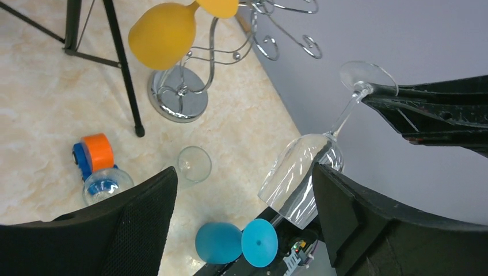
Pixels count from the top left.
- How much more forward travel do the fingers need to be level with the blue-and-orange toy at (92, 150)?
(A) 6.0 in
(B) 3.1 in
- (A) 6.0 in
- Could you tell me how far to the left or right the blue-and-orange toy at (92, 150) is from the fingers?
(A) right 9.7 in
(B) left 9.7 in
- (B) left 9.7 in
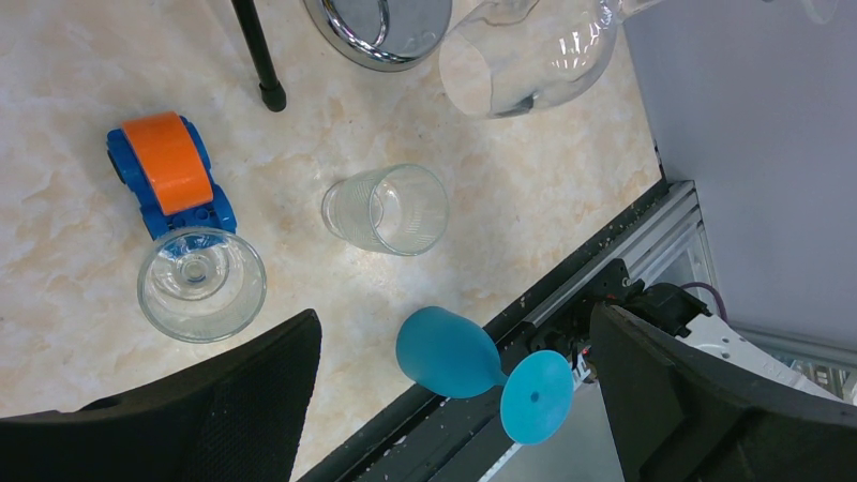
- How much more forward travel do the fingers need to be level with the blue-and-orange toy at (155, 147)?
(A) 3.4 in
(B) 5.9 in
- (B) 5.9 in
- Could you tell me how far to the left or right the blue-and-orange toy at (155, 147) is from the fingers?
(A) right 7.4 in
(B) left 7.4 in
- (B) left 7.4 in
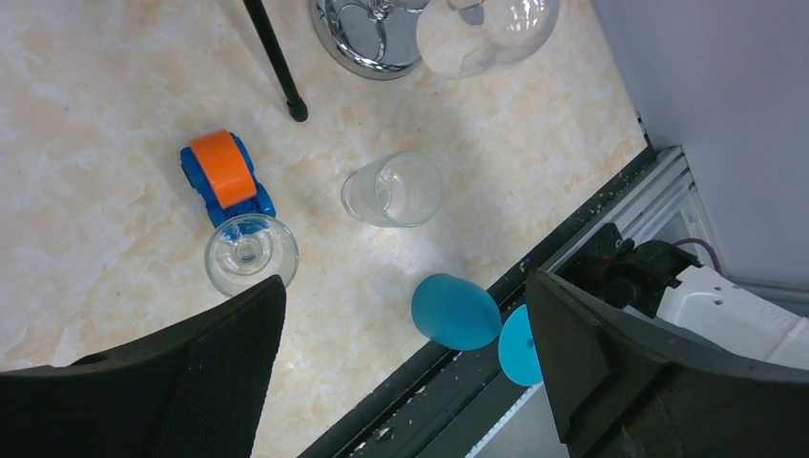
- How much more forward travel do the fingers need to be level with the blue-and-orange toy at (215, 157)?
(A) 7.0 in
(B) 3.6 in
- (A) 7.0 in
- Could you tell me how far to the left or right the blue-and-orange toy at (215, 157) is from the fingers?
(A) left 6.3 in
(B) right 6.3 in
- (A) left 6.3 in
